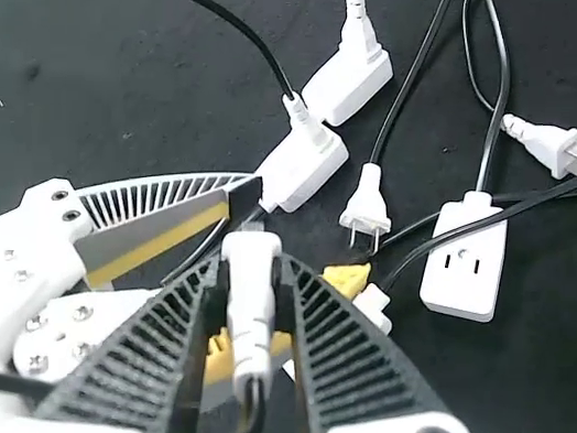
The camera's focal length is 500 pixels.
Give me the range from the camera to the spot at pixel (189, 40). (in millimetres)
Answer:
379 mm
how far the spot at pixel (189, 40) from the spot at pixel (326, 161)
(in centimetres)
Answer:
17.9 cm
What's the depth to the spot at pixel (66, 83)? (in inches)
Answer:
16.5 in
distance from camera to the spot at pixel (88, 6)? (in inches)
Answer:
17.8 in
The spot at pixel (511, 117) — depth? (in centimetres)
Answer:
24.5 cm
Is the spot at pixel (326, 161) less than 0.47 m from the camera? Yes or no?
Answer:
yes
